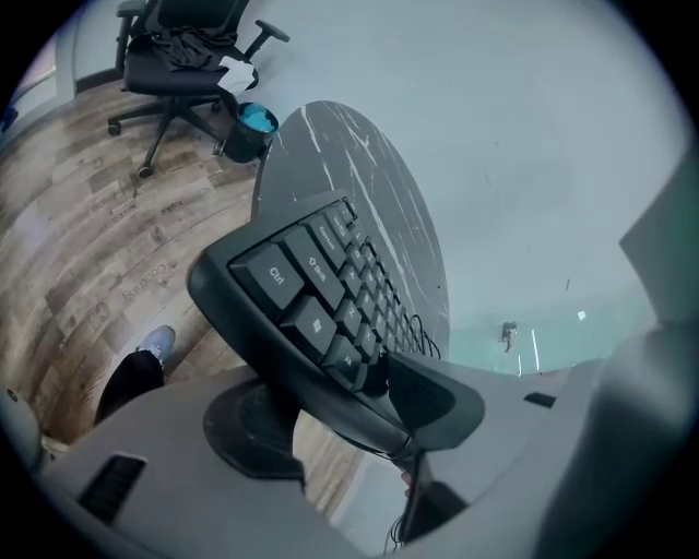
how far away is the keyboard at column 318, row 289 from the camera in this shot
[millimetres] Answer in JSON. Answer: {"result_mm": 71}
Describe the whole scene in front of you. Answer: My gripper is holding a black keyboard at a tilt, with its Ctrl and Shift keys facing the camera. Behind it is a dark round tabletop with white marble-like veins, next to a pale wall. A black office chair with dark fabric on its seat and a dark bin with a blue liner stand on the wood-look floor, and someone's shoe and dark trouser leg show at the left.
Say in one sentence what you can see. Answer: A black keyboard is held in my gripper above a wood-look floor, with a dark marbled round tabletop, an office chair and a small bin beyond it.
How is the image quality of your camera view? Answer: The view is evenly lit and fairly clear, with strong fisheye distortion and dark corners.
